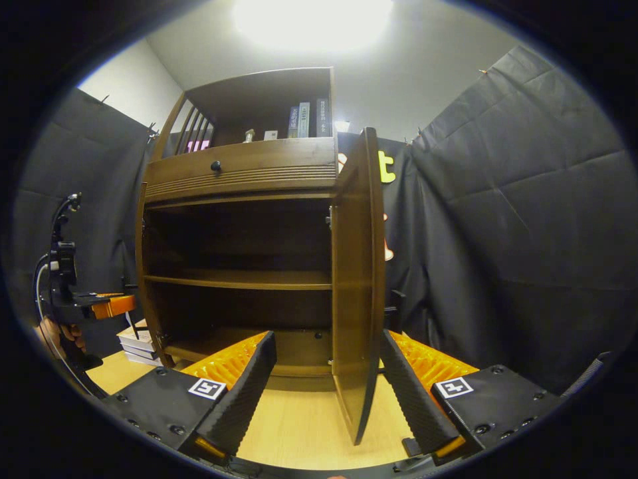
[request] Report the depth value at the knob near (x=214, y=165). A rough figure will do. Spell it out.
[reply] Four hundred thirty-eight millimetres
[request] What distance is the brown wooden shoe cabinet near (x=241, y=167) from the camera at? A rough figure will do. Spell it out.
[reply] Four hundred fifty-six millimetres
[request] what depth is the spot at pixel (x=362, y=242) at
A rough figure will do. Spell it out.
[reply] Two hundred seven millimetres
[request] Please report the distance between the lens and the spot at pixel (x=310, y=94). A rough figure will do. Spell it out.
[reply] Six hundred fifty-four millimetres
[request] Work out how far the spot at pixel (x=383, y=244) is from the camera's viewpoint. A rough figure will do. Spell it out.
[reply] One hundred seventy-one millimetres
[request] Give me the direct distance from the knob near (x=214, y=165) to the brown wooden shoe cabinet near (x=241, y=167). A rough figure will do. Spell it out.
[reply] Sixty-seven millimetres
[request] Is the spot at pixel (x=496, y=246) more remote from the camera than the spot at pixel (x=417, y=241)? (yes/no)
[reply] No
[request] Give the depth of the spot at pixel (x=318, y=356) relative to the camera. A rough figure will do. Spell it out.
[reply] Five hundred fifty-six millimetres
